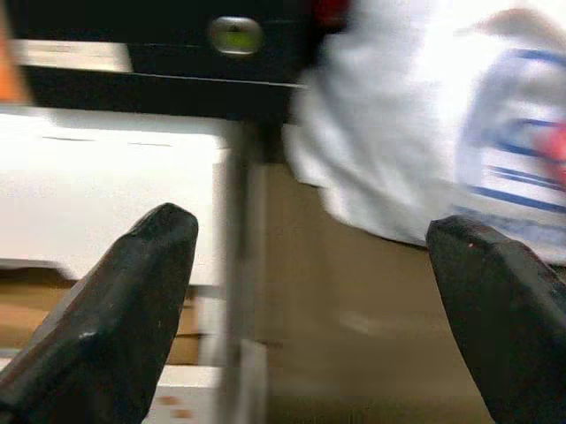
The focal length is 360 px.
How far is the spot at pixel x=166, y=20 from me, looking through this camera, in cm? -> 23.3 cm
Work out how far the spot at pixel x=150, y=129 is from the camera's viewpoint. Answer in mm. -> 291 mm
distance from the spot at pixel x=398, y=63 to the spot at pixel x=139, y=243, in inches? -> 9.5 in
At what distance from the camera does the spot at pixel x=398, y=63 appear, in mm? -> 256 mm
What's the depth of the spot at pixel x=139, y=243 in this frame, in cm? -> 7.1 cm
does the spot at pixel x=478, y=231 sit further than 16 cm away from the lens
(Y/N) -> N
